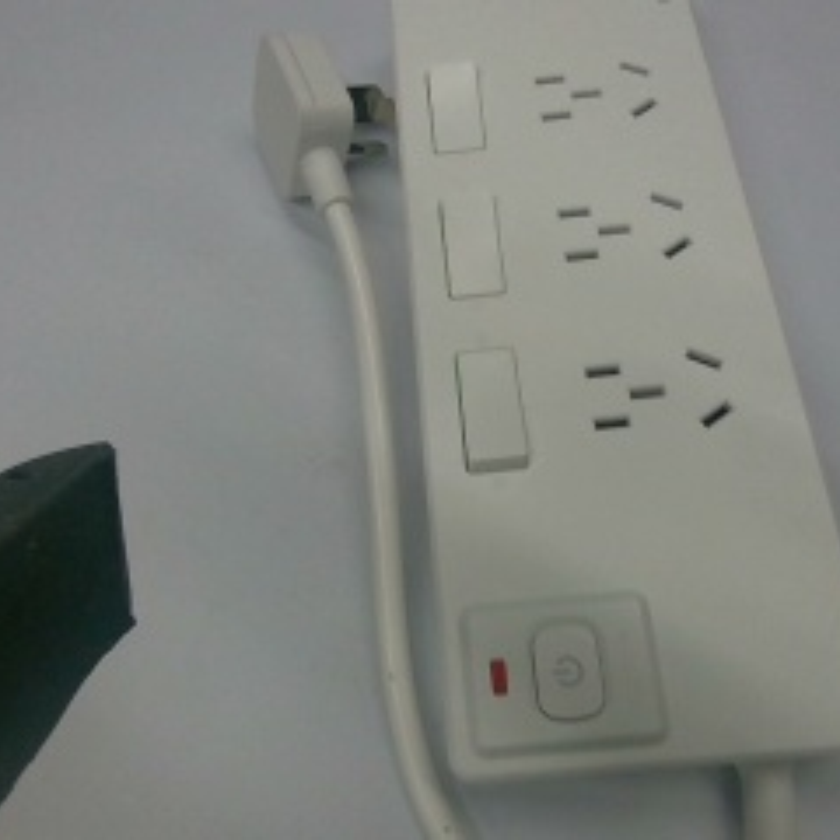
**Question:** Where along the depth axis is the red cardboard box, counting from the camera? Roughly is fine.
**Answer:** The camera can't see the red cardboard box from here.

**Question:** Find a white power strip and give the pixel.
**Answer:** (638, 421)

**Question:** Estimate depth: the plug. Roughly is fine.
**Answer:** approx. 20cm

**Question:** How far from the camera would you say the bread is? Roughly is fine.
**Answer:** This photo doesn't show any bread.

